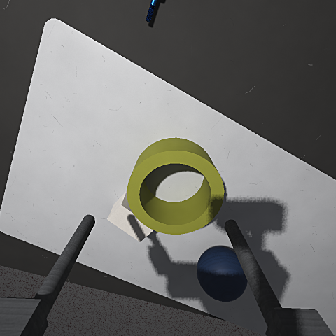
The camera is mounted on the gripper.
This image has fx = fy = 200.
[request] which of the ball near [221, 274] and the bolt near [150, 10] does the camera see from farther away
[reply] ball
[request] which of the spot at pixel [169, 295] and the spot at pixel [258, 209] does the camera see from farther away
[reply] spot at pixel [169, 295]
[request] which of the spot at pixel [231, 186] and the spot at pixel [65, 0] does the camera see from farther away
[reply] spot at pixel [231, 186]
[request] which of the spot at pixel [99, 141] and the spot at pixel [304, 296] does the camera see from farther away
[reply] spot at pixel [304, 296]
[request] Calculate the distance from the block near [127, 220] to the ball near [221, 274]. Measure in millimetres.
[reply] 133
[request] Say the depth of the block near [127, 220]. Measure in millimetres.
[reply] 241
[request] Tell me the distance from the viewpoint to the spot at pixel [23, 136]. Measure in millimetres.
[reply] 235
